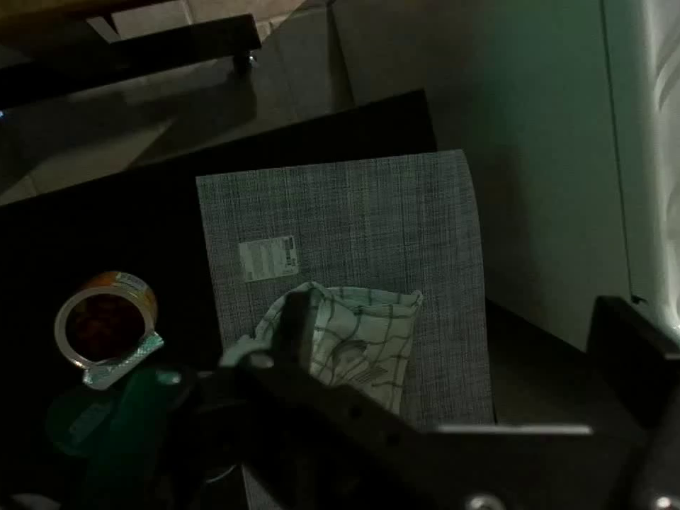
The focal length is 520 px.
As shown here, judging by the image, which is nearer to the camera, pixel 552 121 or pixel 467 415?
pixel 552 121

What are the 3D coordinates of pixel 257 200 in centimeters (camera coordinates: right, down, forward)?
(-8.9, -5.9, 56.5)

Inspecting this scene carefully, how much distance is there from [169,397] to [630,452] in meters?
0.085

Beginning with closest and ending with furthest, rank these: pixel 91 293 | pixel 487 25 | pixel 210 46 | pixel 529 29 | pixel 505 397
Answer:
pixel 91 293 → pixel 529 29 → pixel 487 25 → pixel 505 397 → pixel 210 46

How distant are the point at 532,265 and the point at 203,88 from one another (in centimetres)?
86.0

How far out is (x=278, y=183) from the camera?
22.32 inches

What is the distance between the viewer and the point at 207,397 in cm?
11.1

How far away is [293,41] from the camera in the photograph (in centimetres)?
124.3

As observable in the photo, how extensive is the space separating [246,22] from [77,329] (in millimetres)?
850

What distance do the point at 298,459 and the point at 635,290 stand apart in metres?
0.575

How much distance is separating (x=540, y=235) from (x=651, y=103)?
25.9 cm

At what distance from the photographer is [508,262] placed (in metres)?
0.821

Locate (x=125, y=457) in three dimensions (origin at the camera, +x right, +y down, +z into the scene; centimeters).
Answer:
(-3.5, 3.3, 8.6)

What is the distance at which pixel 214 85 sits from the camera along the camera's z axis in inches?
48.26

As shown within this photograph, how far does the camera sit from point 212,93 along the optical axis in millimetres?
1228

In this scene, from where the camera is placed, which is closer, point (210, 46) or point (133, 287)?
point (133, 287)

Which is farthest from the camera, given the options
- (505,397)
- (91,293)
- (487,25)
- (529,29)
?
(505,397)

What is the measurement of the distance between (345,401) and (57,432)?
58.0cm

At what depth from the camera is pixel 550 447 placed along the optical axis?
0.091 meters

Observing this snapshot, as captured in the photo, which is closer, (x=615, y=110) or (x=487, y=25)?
(x=615, y=110)

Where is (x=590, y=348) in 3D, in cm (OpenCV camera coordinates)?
(7.8, 2.9, 16.0)

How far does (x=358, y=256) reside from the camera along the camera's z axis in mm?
607

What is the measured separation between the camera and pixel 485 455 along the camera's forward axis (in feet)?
0.289
